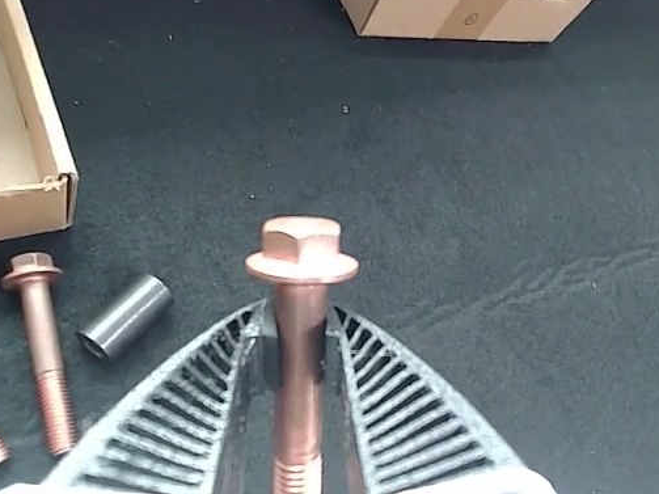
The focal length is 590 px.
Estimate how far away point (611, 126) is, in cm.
46.8
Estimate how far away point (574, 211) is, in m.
0.394
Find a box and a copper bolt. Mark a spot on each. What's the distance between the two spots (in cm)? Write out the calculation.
Box: pixel (29, 198), depth ≈ 20.2 cm
Copper bolt: pixel (33, 273), depth ≈ 21.5 cm
Difference across the image ≈ 2.6 cm
Depth difference = 21.5 − 20.2 = 1.3 cm
Distance = √(difference across the image² + depth difference²) = √(2.6² + 1.3²) = 2.9 cm
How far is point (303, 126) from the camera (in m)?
0.330
